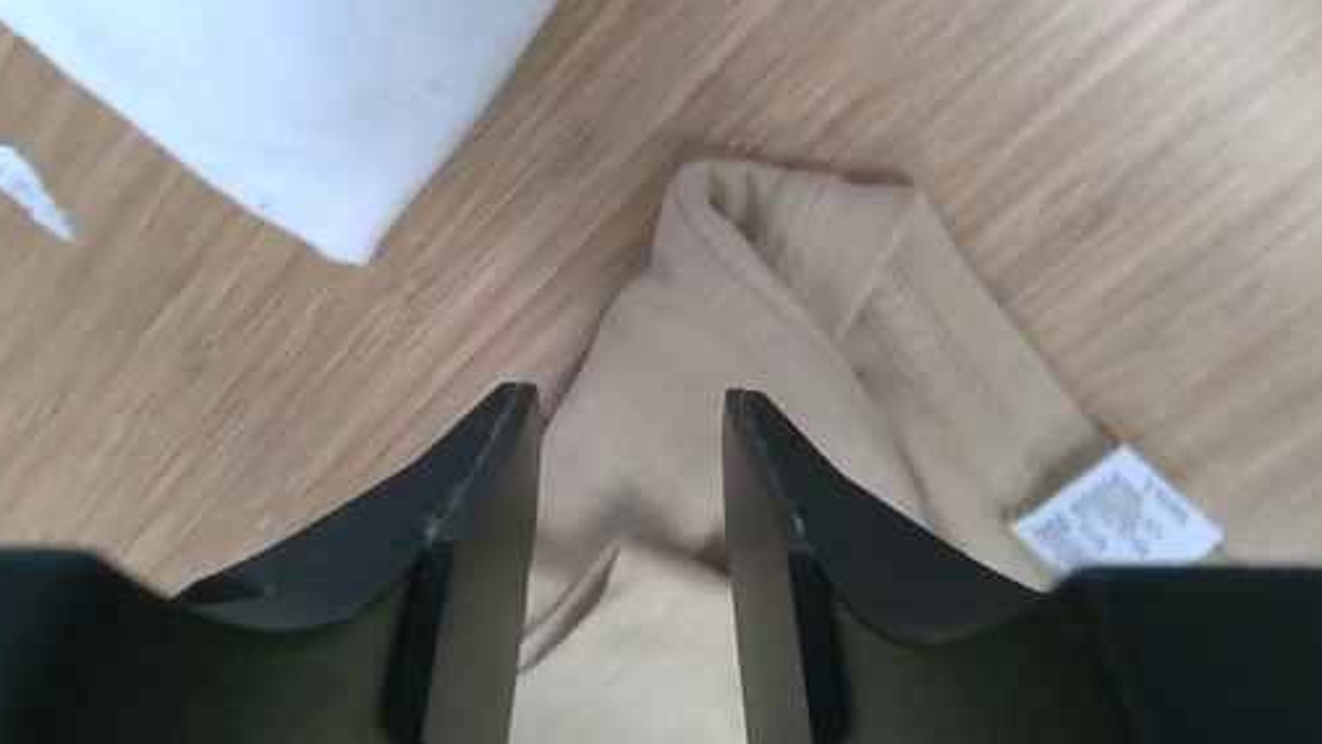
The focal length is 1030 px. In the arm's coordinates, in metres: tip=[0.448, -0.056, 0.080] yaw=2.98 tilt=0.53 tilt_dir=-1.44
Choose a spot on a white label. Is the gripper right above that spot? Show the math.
White label: pixel (1121, 512)
Going straight down, the gripper lands at: (683, 267)
Gap right in the picture ≈ 0.091 m
Gap up in the picture ≈ -0.046 m
Picture right, in the arm's axes = (cos(yaw), sin(yaw)) = (cos(2.98), sin(2.98)) = (-0.987, 0.161)
Picture up, in the arm's axes = (-sin(yaw), cos(yaw)) = (-0.161, -0.987)
Move = gap right × picture right + gap up × picture up = 0.091 × (-0.987, 0.161) + (-0.046) × (-0.161, -0.987) = (-0.082, 0.060) m
Target = tip + move = (0.448, -0.056) + (-0.082, 0.060) = (0.366, 0.004) m
Distance to move = √((-0.082)² + 0.060²) = 0.102 m
Lined up (within 0.02 m)? 0.102 ≥ 0.02, so no
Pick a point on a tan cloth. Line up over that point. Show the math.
Tan cloth: pixel (802, 286)
Going straight down, the gripper lands at: (683, 267)
Gap right in the picture ≈ 0.024 m
Gap up in the picture ≈ -0.003 m
Picture right, in the arm's axes = (cos(yaw), sin(yaw)) = (cos(2.98), sin(2.98)) = (-0.987, 0.161)
Picture up, in the arm's axes = (-sin(yaw), cos(yaw)) = (-0.161, -0.987)
Move = gap right × picture right + gap up × picture up = 0.024 × (-0.987, 0.161) + (-0.003) × (-0.161, -0.987) = (-0.023, 0.007) m
Target = tip + move = (0.448, -0.056) + (-0.023, 0.007) = (0.425, -0.049) m
Distance to move = √((-0.023)² + 0.007²) = 0.024 m
Lined up to begin with (within 0.02 m)? 0.024 ≥ 0.02, so no
